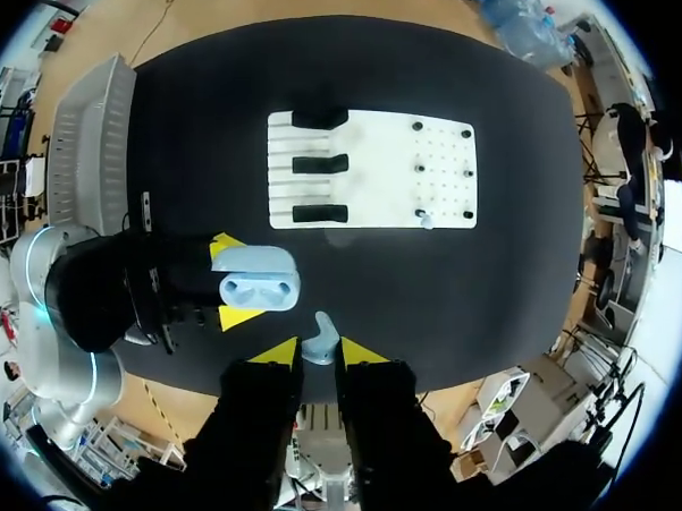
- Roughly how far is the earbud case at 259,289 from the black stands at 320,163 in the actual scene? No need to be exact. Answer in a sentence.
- The distance of the earbud case at 259,289 from the black stands at 320,163 is about 187 millimeters.
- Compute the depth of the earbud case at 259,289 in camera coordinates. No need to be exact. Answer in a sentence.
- The distance between the camera and the earbud case at 259,289 comes out to 137 millimeters.
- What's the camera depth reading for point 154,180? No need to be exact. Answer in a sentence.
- The depth of point 154,180 is 275 millimeters.
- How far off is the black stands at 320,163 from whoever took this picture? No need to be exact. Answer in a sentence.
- By my estimate, the black stands at 320,163 are 269 millimeters from the camera.
